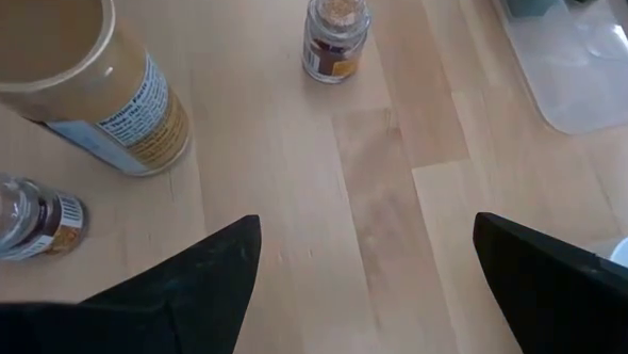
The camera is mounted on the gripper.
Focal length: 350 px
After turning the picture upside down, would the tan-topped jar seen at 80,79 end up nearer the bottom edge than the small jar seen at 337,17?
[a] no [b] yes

a

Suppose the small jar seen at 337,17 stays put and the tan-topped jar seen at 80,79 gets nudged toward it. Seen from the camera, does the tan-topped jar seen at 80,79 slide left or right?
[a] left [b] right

b

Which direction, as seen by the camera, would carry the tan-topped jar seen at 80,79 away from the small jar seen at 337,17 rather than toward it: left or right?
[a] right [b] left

b

